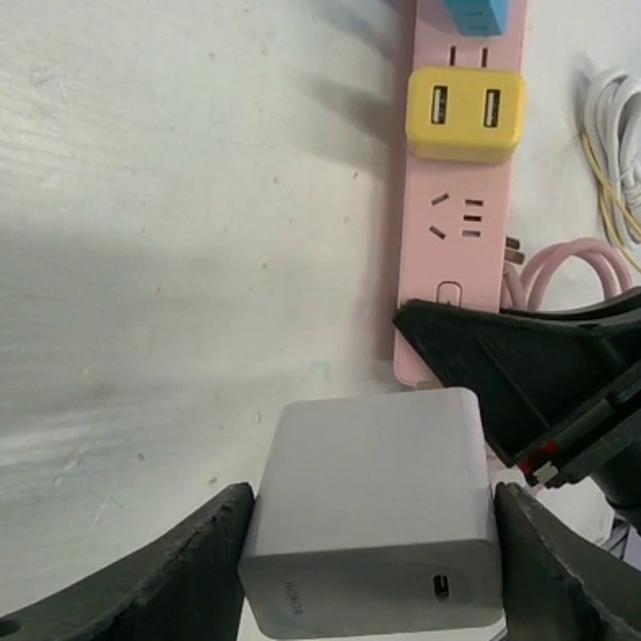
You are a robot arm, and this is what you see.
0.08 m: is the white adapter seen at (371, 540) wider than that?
no

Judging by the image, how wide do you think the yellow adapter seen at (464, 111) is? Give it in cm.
3.9 cm

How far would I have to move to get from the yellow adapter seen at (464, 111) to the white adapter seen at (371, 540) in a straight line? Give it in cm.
15.5 cm

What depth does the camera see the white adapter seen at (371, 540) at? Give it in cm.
12.3 cm

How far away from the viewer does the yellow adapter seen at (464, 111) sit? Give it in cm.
21.4 cm

